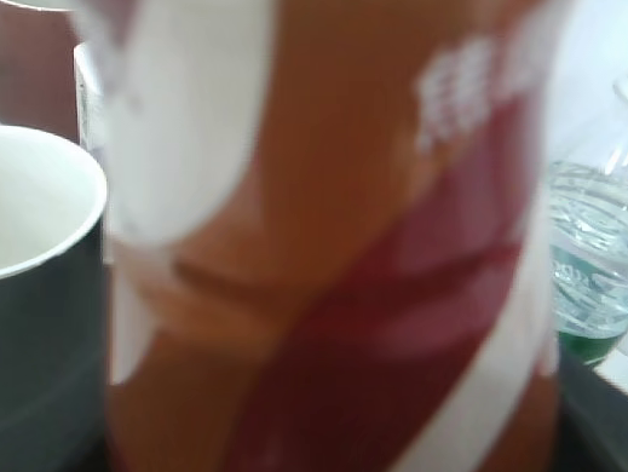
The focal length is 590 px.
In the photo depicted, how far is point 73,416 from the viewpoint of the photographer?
79 mm

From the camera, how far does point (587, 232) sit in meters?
0.198

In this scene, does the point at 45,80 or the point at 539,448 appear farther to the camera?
the point at 45,80

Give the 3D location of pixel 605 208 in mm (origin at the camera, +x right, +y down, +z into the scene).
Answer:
(99, -9, 199)

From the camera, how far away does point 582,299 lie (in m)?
0.201

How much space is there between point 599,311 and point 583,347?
0.016 meters

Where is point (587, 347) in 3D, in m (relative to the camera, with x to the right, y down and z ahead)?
(0.097, 0.040, 0.209)

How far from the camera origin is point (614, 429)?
73 mm

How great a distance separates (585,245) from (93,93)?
0.646 feet

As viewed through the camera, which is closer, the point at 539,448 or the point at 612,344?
the point at 539,448

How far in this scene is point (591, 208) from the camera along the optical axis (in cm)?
19.9

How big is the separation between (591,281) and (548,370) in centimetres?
12.5

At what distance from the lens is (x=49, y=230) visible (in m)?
0.213

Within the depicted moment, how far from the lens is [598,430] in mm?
73

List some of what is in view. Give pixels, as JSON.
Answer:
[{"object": "clear water bottle", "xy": [610, 229]}]

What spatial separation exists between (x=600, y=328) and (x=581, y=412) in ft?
0.469

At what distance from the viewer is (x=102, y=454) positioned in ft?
0.234
